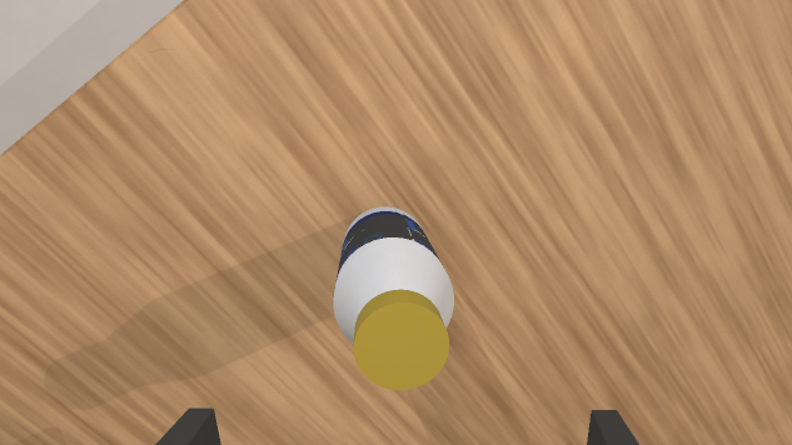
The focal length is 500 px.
L/R offset from the fingertips to the surface at (x=444, y=359) - 1 centimeter right
viewer distance to the bottle - 15 centimeters
the surface at (x=187, y=138) side relative to gripper (left/right) - Left
lateral and vertical fingertip move to the bottle - 0 centimeters left; 2 centimeters up
the surface at (x=84, y=320) side-to-side offset from the jaws - 19 centimeters left
tool tip to the surface at (x=444, y=359) along axis - 4 centimeters
